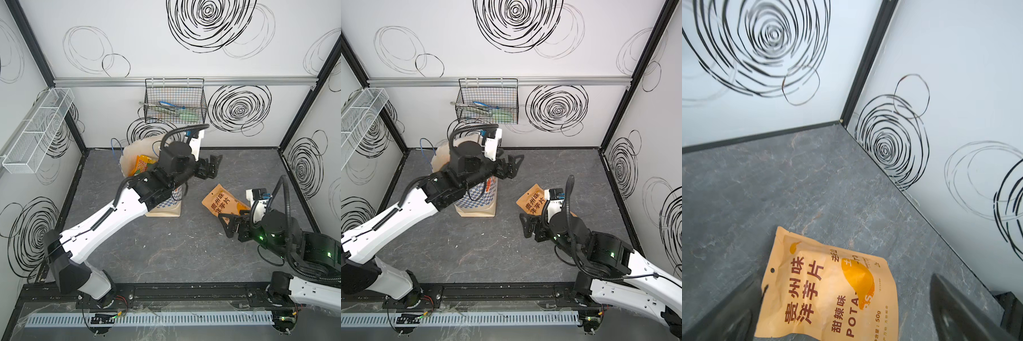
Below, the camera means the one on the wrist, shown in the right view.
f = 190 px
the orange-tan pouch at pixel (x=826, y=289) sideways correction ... 3.3 cm left.
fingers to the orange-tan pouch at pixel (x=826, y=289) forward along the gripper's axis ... 15.4 cm.
